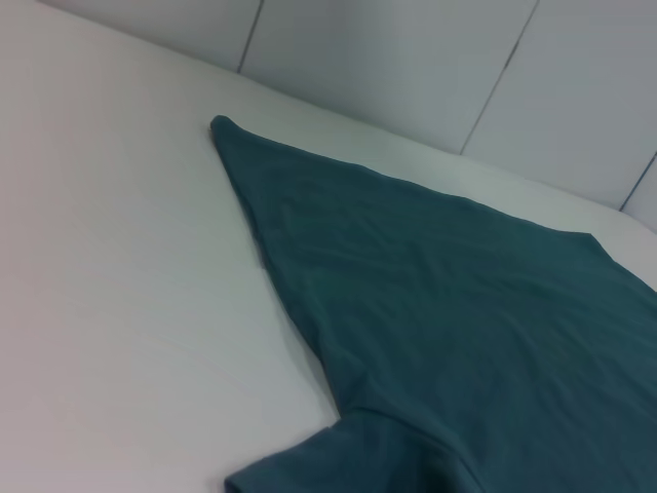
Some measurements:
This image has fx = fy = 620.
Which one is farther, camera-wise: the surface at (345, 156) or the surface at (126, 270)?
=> The surface at (345, 156)
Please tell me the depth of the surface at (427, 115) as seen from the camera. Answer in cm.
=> 102.0 cm
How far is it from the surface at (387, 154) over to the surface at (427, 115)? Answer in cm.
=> 20.5 cm
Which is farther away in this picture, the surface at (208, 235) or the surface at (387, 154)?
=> The surface at (387, 154)
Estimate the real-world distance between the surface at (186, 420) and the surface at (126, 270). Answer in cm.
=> 11.5 cm
